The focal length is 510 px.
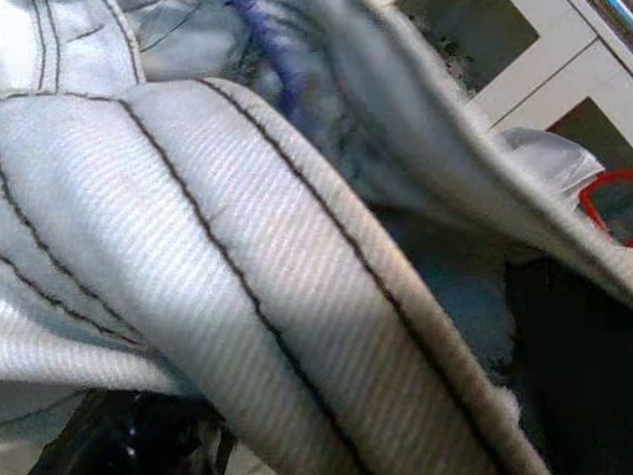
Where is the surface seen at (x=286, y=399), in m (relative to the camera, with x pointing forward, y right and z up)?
(0.059, -0.003, -0.019)

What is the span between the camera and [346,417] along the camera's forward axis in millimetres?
57

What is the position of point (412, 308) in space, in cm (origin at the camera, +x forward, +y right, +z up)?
(5.9, 1.1, -0.8)

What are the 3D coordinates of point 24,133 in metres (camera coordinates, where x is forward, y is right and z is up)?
(0.067, -0.038, 0.013)

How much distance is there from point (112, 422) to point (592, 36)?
893 mm

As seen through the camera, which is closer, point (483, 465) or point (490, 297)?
point (483, 465)

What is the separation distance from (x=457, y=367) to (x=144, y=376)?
3.8cm

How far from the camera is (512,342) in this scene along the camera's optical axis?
79mm

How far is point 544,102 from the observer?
0.82m

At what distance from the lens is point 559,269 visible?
6.9cm

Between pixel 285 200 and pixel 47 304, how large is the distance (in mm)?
32

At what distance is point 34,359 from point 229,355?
27 millimetres

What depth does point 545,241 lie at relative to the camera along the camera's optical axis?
0.07 m

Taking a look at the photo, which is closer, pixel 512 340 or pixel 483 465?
pixel 483 465

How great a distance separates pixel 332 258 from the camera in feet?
0.20

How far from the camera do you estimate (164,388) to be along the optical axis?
6.4 cm

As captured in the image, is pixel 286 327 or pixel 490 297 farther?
pixel 490 297

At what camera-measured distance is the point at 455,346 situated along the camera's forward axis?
0.194ft

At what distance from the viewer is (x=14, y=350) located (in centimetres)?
6.8

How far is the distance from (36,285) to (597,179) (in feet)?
1.63

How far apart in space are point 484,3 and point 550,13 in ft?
0.36
